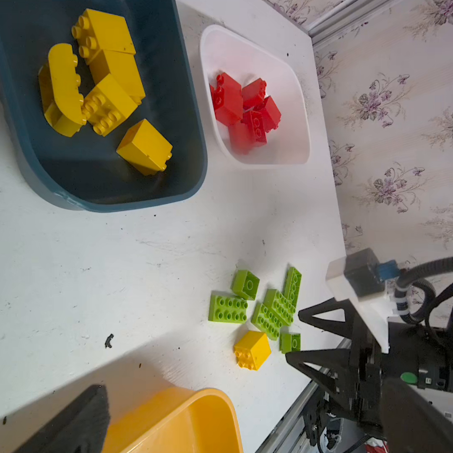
<question>In the wrist camera image, what side-to-side and up-down translation aligns the tool tip with the white plastic tray near (229,53)? Tell me briefly.</question>
<answer>Correction is 2.7cm to the left and 12.3cm up.</answer>
<question>Must the end effector translate rightward to align with the dark teal-blue plastic tray near (75,170)?</question>
<answer>No</answer>
<question>hmm, the square green lego near (226,308)... left of my hand or right? Tell me briefly.</question>
<answer>Left, no doubt.</answer>
<question>how far do I still have to push forward to be even with the square green lego near (226,308)
Tell me briefly.</question>
<answer>23.7cm.</answer>
<question>What's the along-axis gap between the gripper tips and the dark teal-blue plastic tray near (75,170)? Tell me briefly.</question>
<answer>About 19.5cm along the axis.</answer>
